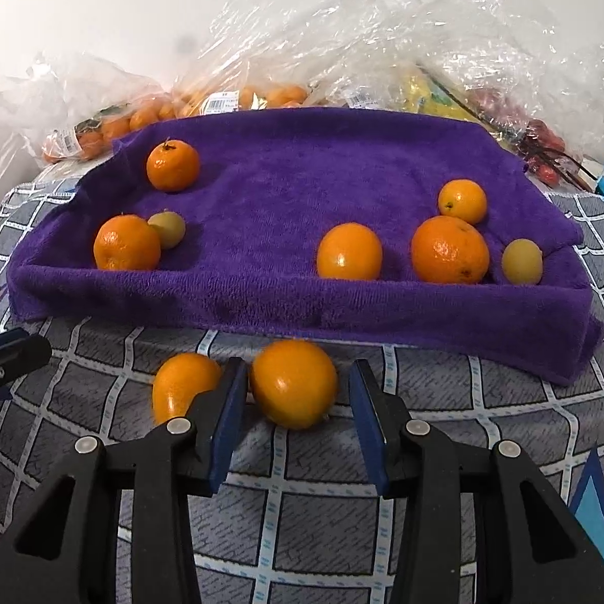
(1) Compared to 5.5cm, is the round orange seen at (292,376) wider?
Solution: No
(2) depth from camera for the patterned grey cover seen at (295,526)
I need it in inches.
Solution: 3.6
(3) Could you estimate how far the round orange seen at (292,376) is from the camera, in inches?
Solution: 4.2
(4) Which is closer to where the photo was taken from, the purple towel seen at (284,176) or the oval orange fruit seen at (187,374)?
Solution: oval orange fruit
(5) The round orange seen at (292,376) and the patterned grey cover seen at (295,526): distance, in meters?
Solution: 0.060
